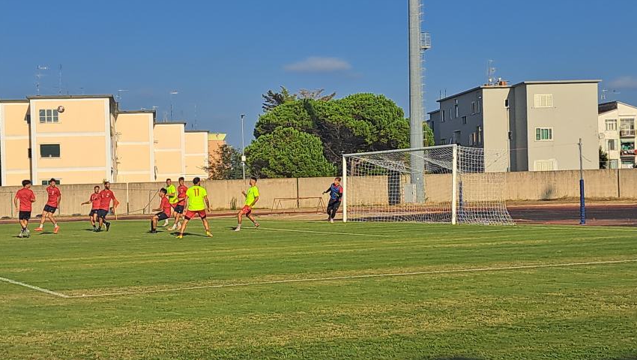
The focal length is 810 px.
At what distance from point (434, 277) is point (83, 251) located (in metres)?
11.1

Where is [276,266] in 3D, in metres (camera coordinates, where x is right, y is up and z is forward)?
(-0.83, -1.69, 15.79)

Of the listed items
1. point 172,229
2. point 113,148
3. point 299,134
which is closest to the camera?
point 172,229

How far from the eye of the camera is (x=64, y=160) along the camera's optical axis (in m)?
73.0

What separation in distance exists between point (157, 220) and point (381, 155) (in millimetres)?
14928

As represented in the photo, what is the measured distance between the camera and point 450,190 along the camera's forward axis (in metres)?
54.5

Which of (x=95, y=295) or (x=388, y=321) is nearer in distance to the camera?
(x=388, y=321)

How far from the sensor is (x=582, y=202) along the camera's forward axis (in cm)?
3015

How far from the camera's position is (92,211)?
102 feet

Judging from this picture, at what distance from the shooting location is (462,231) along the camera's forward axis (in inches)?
1020

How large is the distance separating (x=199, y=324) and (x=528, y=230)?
59.5 ft

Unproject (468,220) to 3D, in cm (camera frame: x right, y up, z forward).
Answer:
(629, -171, 3384)

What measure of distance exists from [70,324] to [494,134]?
7279cm

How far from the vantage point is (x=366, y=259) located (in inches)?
667

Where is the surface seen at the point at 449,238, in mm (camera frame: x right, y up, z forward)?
(3671, -1630, 22700)

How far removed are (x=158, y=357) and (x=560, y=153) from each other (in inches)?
2874

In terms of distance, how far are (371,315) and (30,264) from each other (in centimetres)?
1062

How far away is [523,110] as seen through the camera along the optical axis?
7698 centimetres

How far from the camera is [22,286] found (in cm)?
1358

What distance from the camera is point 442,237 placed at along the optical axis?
75.7 ft

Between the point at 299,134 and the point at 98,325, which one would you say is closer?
the point at 98,325

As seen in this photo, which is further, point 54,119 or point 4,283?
point 54,119

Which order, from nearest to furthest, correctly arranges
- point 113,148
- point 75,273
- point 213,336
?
point 213,336 → point 75,273 → point 113,148
